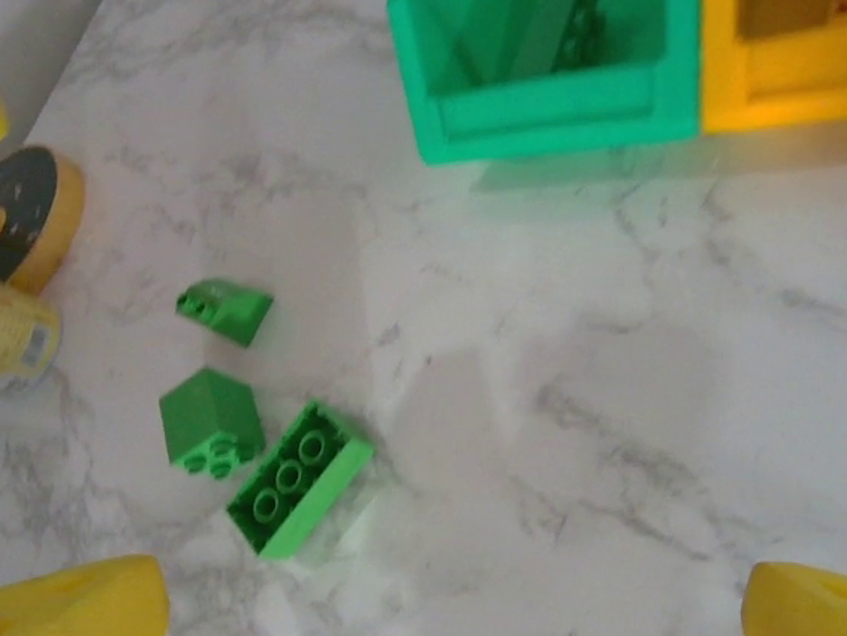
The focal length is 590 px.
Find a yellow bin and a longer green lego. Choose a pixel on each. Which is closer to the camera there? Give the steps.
Yellow bin: pixel (786, 60), depth ≈ 19.5 cm
Longer green lego: pixel (320, 455), depth ≈ 24.8 cm
Depths: 19.5 < 24.8
Closer: yellow bin
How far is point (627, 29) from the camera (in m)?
0.281
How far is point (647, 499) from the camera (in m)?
0.209
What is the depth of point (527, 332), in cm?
25.2
